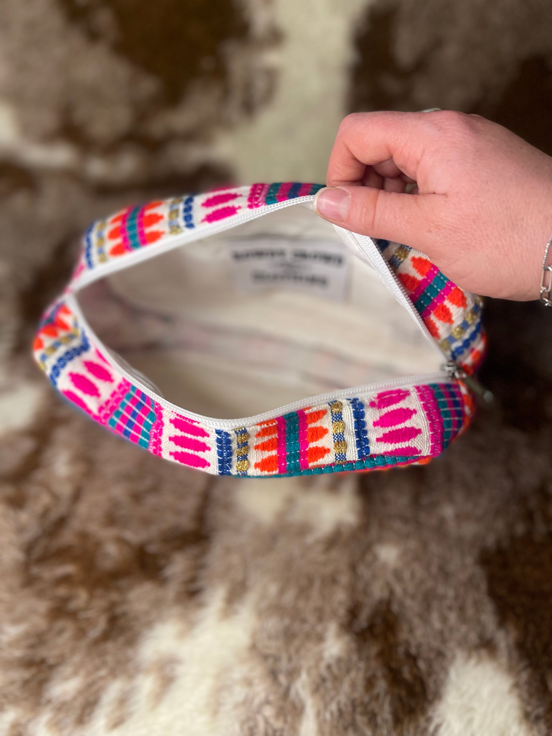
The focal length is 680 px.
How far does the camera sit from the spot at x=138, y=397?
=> 299 mm.
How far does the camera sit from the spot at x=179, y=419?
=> 289 mm.
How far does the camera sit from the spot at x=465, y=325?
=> 297 mm.
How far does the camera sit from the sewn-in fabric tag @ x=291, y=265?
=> 366 mm.
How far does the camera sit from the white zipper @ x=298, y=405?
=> 291 mm.
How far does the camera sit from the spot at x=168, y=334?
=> 398 mm.
